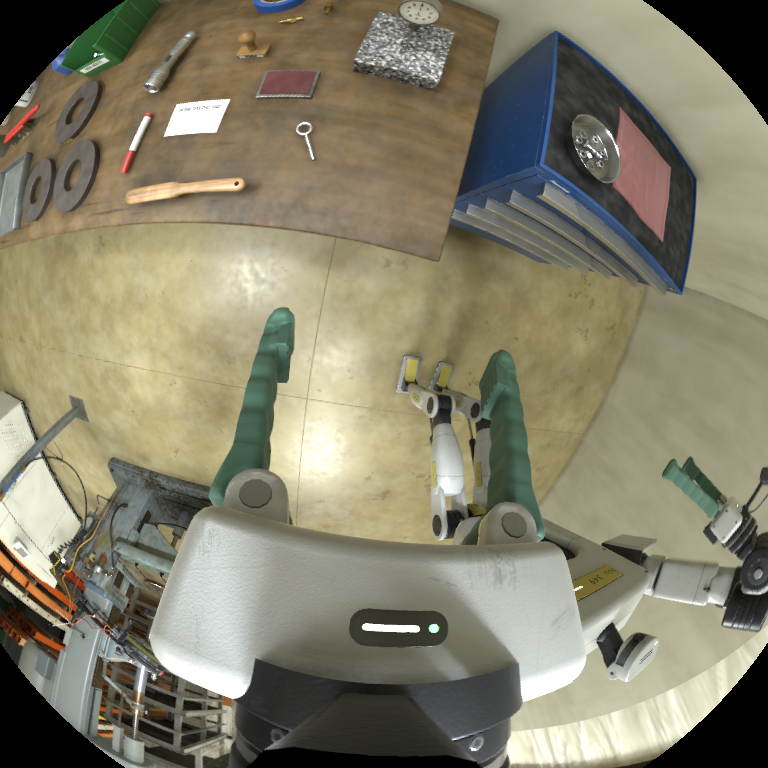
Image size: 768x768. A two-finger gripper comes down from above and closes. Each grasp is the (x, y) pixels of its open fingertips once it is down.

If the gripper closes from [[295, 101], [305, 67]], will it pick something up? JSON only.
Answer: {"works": true}

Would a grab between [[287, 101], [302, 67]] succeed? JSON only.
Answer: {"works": true}

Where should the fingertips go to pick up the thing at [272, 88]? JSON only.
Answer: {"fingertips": [[279, 101], [291, 67]]}

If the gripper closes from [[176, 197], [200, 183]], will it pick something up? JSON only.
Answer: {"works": false, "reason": "too_narrow"}

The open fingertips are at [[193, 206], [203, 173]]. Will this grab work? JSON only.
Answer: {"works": true}

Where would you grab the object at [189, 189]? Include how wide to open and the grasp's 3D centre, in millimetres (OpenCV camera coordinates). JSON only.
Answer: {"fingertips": [[183, 203], [187, 178]], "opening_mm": 50, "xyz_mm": [-352, -343, 321]}

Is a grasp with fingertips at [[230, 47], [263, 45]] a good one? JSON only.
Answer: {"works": true}

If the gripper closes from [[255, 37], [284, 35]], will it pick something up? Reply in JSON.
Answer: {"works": false, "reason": "finger_hits_object"}

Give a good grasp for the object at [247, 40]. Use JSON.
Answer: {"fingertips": [[236, 51], [260, 33]]}

